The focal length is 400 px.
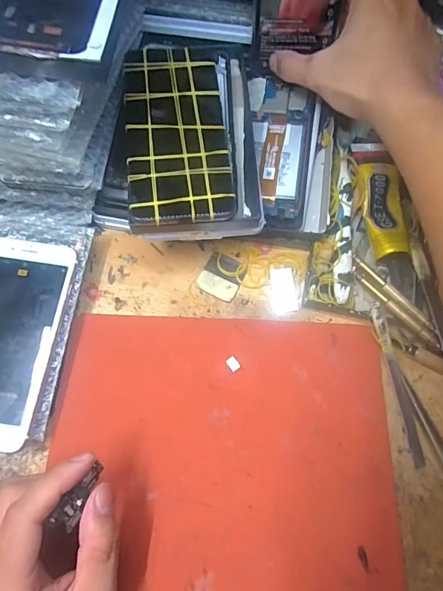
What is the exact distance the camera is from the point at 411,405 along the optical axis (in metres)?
0.310

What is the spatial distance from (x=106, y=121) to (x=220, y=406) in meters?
0.249

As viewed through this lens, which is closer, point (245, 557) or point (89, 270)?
point (245, 557)

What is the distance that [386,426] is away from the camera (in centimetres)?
30.8

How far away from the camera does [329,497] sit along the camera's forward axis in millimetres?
287

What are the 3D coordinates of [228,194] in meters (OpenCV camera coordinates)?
(0.005, -0.074, 0.290)

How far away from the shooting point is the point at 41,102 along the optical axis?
0.238 metres

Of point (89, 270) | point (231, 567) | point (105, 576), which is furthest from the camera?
point (89, 270)

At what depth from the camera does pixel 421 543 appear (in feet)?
0.926

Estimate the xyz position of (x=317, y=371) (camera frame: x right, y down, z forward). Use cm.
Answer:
(7.7, 6.2, 32.0)

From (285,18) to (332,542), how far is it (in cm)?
41.7

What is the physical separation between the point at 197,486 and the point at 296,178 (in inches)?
10.26

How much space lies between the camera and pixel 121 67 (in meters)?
0.321

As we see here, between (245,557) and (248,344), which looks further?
(248,344)

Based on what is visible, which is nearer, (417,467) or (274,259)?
(417,467)

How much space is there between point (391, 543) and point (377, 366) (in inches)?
4.90

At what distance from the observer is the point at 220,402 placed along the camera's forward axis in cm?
31.1

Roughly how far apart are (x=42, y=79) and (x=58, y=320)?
0.164 meters

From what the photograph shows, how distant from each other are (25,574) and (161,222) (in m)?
0.217

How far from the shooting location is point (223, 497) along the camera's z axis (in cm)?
28.6

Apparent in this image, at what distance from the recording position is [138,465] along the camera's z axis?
0.956 feet

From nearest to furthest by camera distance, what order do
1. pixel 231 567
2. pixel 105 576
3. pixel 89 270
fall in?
pixel 105 576 → pixel 231 567 → pixel 89 270

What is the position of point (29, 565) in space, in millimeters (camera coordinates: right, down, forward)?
(-99, 139, 204)
